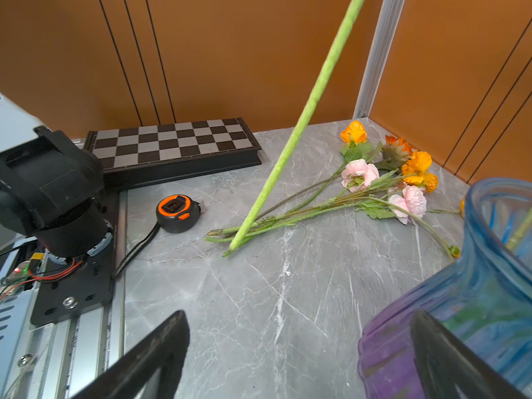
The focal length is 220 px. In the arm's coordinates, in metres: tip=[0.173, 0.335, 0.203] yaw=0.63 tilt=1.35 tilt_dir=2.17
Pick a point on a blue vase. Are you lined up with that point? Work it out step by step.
Blue vase: pixel (520, 322)
Spot straight below the gripper: below the image
Offset right in the image ≈ 0.110 m
Offset up in the image ≈ 0.004 m
Image right, in the arm's axes = (cos(yaw), sin(yaw)) = (cos(0.63), sin(0.63)) = (0.808, 0.589)
Image up, in the arm's axes = (-sin(yaw), cos(yaw)) = (-0.589, 0.808)
Move = offset right × image right + offset up × image up = 0.110 × (0.808, 0.589) + 0.004 × (-0.589, 0.808) = (0.087, 0.068) m
Goal = tip + move = (0.173, 0.335) + (0.087, 0.068) = (0.260, 0.403) m
Distance to move = √(0.087² + 0.068²) = 0.110 m
Lined up (within 0.02 m)? 0.110 ≥ 0.02, so no
